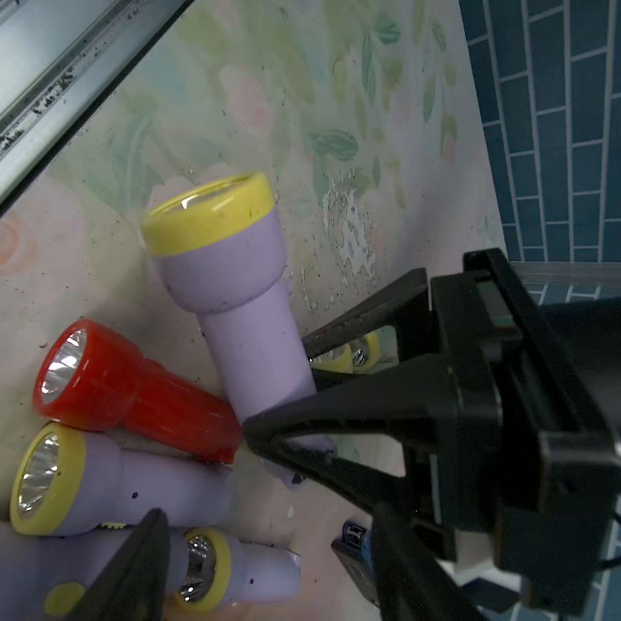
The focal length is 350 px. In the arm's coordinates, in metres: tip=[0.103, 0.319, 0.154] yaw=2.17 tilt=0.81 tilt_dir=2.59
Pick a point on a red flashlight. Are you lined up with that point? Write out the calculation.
Red flashlight: at (102, 386)
Going straight down, the gripper lands at: (116, 406)
Gap right in the picture ~ -0.006 m
Gap up in the picture ~ 0.011 m
Picture right, in the arm's axes = (cos(yaw), sin(yaw)) = (cos(2.17), sin(2.17)) = (-0.564, 0.826)
Picture up, in the arm's axes = (-sin(yaw), cos(yaw)) = (-0.826, -0.564)
Move = gap right * picture right + gap up * picture up = -0.006 * (-0.564, 0.826) + 0.011 * (-0.826, -0.564) = (-0.006, -0.011) m
New position = tip + move = (0.103, 0.319) + (-0.006, -0.011) = (0.097, 0.308) m
Length of the move = sqrt((-0.006)**2 + (-0.011)**2) = 0.013 m
Lined up (within 0.02 m)? 0.013 < 0.02, so yes
